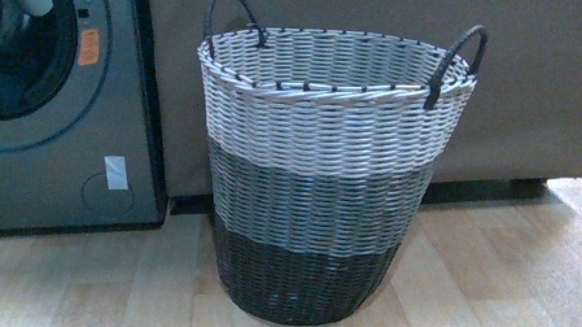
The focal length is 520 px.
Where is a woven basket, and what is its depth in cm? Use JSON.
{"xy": [333, 122], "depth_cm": 68.7}
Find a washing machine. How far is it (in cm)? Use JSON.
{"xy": [56, 130], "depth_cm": 96.8}
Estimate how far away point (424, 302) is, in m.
0.922
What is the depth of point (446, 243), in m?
1.088
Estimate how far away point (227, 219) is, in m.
0.831
